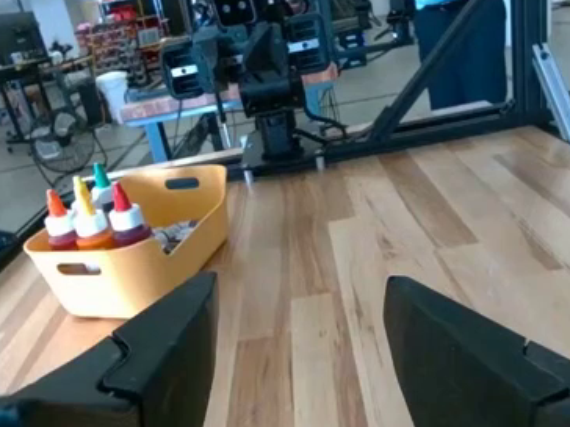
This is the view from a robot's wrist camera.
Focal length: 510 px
Is the separation between the spot at pixel (39,130) and the camera under 1000 cm? Yes
Estimate the distance that separates the spot at pixel (238,287) and the spot at pixel (478,255). 22.1 cm
How far does the spot at pixel (151,268) lie from the point of view of this shot? 43.7 cm
distance from the spot at pixel (484,0) to the spot at pixel (151,268)? 60.5 cm
